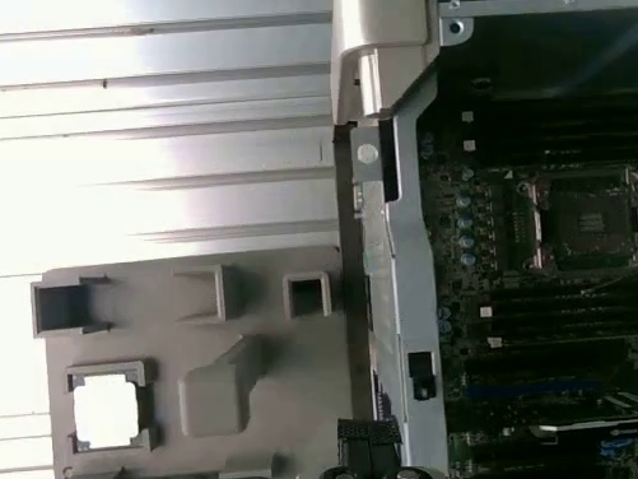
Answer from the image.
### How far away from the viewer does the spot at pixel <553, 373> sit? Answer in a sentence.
The estimated depth of the spot at pixel <553, 373> from the camera is 35.1 centimeters.

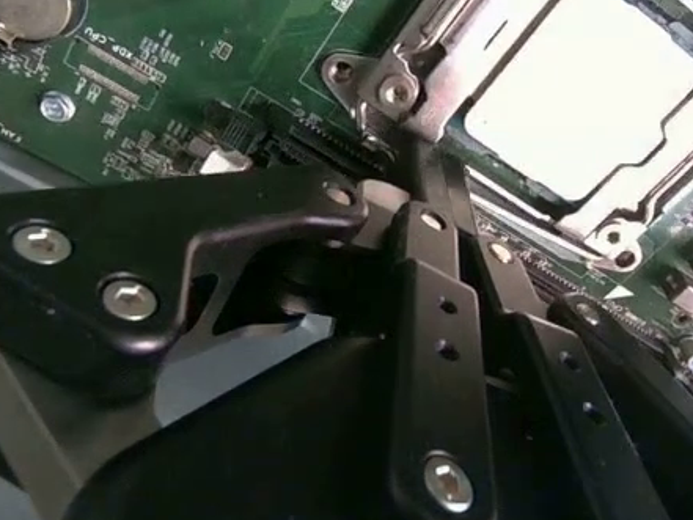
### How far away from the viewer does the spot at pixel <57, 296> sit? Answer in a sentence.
The estimated depth of the spot at pixel <57, 296> from the camera is 6.8 centimeters.

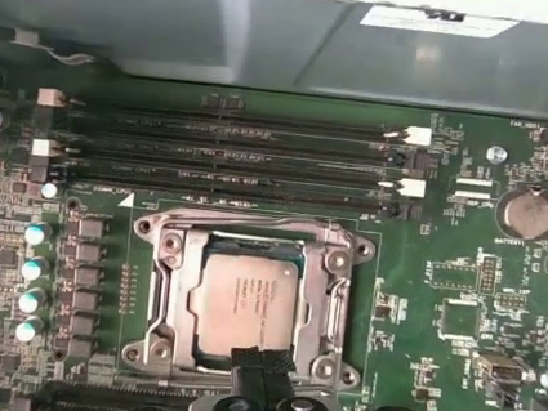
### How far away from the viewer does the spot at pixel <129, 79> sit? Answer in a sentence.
The estimated depth of the spot at pixel <129, 79> from the camera is 21.5 centimeters.

